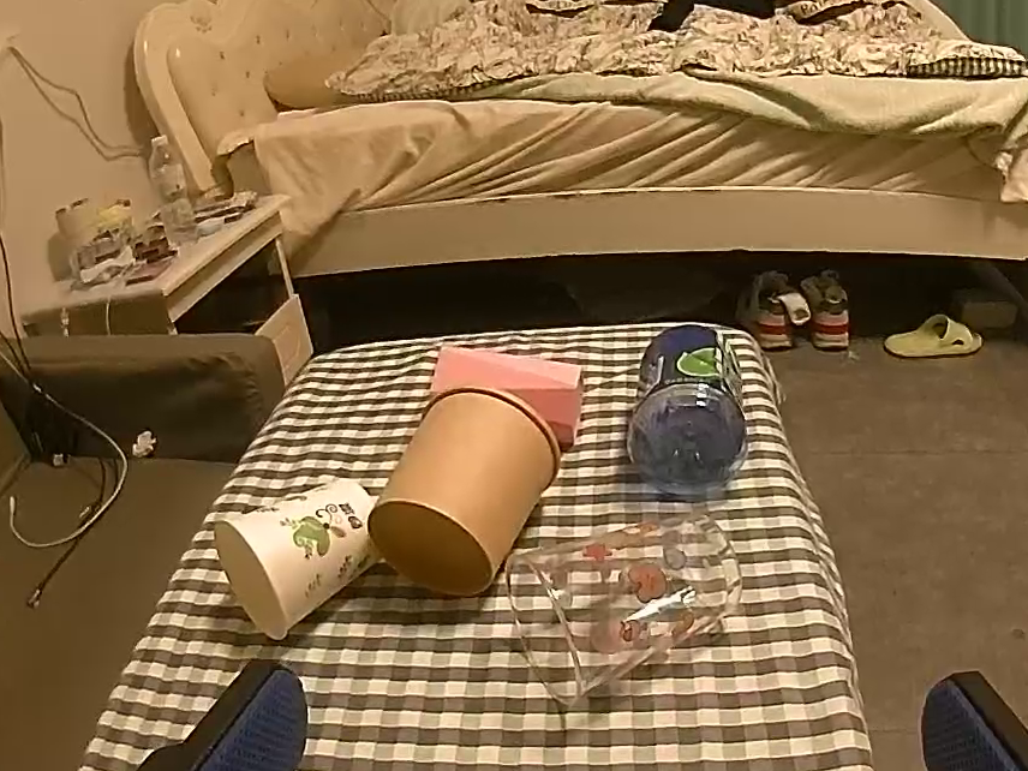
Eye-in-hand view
The vector from the white printed paper cup near column 294, row 553 to the brown paper cup near column 474, row 471 has a length of 102 mm.
Between the brown paper cup near column 474, row 471 and the bottle near column 688, row 423, the one closer to the camera is the brown paper cup.
A grasp on the brown paper cup near column 474, row 471 requires a jaw opening of about 73 mm.
The bottle near column 688, row 423 measures 65 mm across.
The camera is separated from the white printed paper cup near column 294, row 553 by 346 mm.
The true length of the bottle near column 688, row 423, not its pixel size, is 116 mm.
